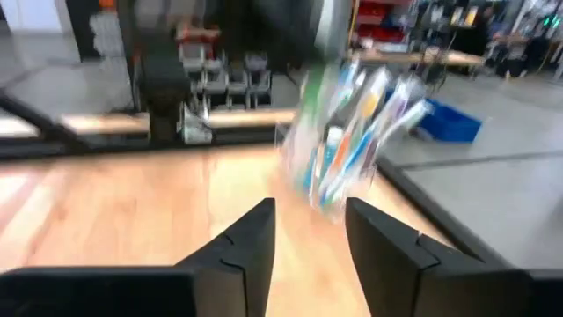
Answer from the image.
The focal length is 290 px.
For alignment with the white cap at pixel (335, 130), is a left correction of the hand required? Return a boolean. False
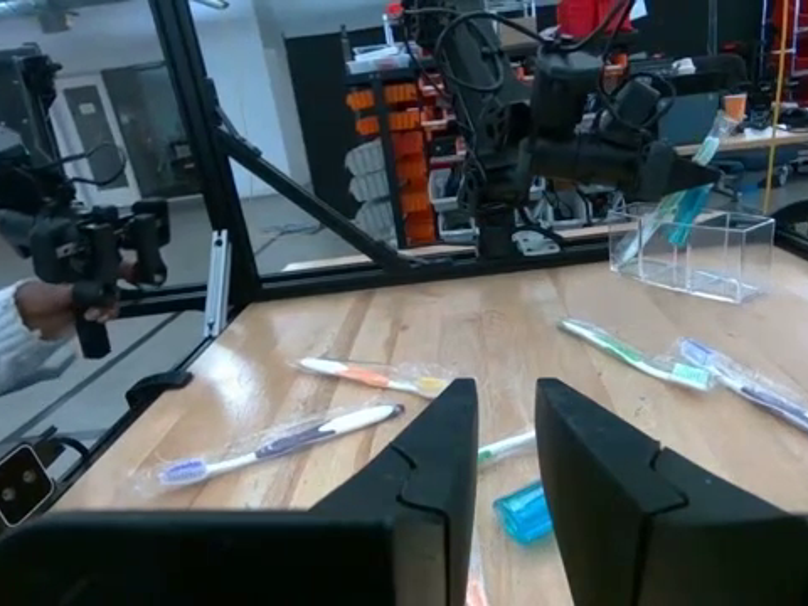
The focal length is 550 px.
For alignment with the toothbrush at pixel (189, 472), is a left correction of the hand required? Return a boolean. True
